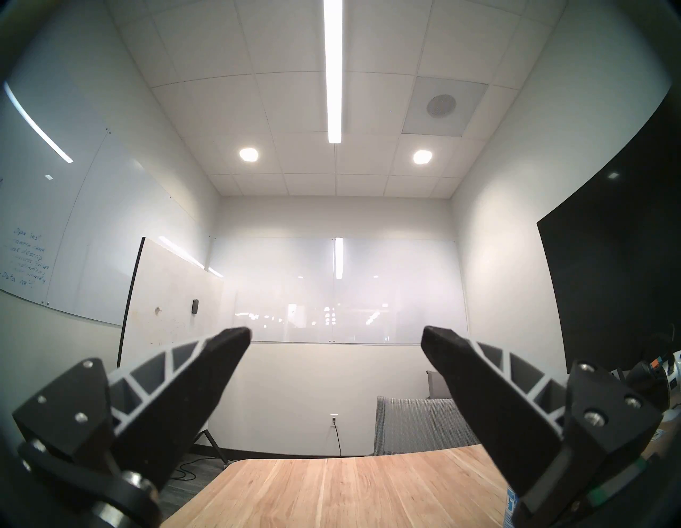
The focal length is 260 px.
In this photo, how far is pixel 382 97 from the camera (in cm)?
199.9

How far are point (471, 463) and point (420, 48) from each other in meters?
2.318

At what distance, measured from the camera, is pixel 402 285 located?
297.3 cm

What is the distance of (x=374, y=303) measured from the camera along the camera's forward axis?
2901 millimetres

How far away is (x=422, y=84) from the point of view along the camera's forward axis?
186.8cm

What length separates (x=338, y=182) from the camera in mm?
3106

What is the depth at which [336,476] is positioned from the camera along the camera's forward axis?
2.313ft

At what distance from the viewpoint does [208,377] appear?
7.9 centimetres

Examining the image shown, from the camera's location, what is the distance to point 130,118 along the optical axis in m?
1.668

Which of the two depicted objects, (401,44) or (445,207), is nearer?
(401,44)

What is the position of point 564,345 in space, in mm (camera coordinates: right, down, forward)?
(1306, 485, 1289)

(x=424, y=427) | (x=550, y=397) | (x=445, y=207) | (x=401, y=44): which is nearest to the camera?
(x=550, y=397)

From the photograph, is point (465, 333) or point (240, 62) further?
point (465, 333)

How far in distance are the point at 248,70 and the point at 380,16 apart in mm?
1029

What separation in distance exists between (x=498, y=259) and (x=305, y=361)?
7.044 ft

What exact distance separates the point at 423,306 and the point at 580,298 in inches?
68.83

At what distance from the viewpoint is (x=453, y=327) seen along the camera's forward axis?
9.189 feet

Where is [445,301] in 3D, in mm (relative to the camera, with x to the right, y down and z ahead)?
(1223, 450, 2902)

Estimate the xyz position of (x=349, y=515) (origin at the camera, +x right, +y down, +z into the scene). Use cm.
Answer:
(2.5, 57.1, 48.7)

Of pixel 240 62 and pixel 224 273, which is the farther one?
pixel 224 273

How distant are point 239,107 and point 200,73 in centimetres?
42.6

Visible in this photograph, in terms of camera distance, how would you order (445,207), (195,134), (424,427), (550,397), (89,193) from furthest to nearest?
1. (445,207)
2. (195,134)
3. (89,193)
4. (424,427)
5. (550,397)

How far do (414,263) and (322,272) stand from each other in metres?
1.096
